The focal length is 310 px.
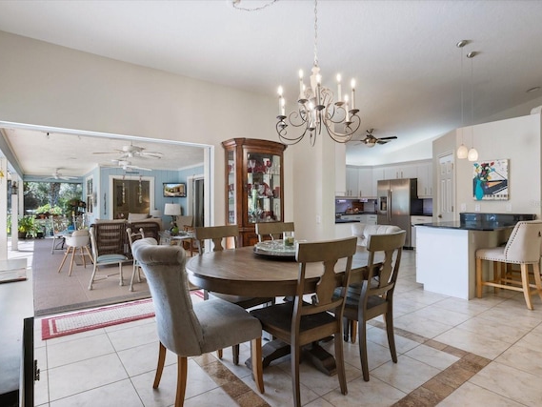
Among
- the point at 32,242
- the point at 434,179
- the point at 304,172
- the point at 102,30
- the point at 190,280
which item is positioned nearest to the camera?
the point at 190,280

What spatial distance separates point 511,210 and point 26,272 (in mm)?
6016

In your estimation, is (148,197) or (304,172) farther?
(148,197)

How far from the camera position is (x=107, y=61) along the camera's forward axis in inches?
133

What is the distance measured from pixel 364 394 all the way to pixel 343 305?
1.79ft

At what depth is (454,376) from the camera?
6.94 feet

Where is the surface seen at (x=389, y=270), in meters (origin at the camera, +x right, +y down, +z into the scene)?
(0.84, 0.48, 2.24)

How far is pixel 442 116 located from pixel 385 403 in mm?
6253

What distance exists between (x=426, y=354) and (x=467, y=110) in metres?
5.55

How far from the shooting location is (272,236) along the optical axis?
348cm

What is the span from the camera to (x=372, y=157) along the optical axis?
9365mm

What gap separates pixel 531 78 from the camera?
16.5 feet

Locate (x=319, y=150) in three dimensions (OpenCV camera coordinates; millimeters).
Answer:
(773, -855, 4982)

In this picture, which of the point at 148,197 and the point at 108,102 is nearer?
the point at 108,102

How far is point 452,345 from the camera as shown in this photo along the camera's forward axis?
2579 mm

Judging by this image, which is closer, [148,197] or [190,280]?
[190,280]

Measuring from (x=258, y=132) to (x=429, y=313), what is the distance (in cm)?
323

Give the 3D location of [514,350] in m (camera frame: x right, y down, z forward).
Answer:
(1.91, 1.15, 2.50)

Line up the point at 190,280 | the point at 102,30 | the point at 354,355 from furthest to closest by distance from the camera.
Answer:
the point at 102,30
the point at 354,355
the point at 190,280

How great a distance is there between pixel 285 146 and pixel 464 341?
310 centimetres

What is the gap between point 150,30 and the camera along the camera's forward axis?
2916 mm

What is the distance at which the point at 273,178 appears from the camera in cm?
455

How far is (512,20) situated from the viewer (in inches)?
130
